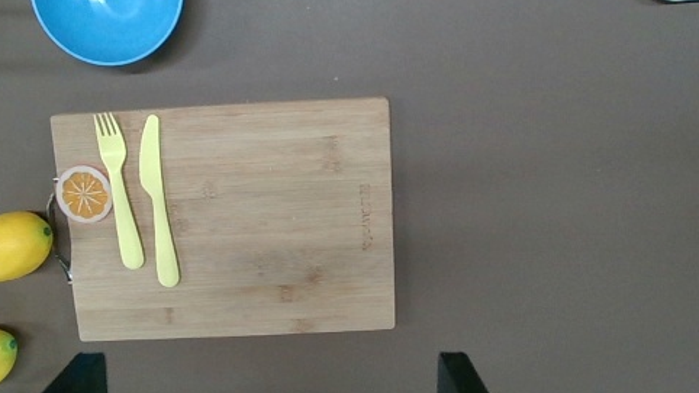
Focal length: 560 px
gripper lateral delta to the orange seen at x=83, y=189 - 0.214 metres to the left
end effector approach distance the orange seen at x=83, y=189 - 0.391 metres
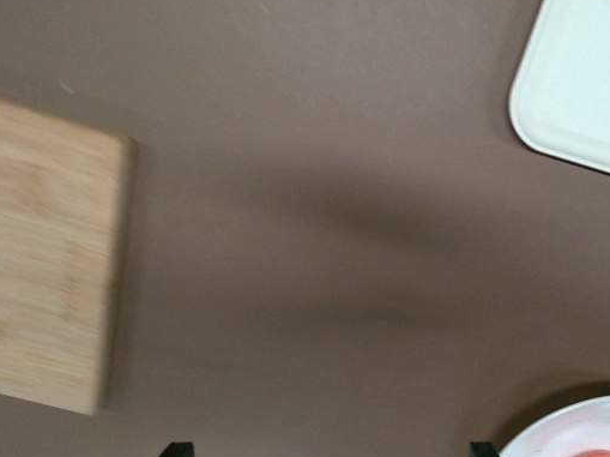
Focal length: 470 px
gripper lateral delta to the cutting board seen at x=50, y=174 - 0.211 metres to the left
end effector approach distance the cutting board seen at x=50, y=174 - 0.173 metres
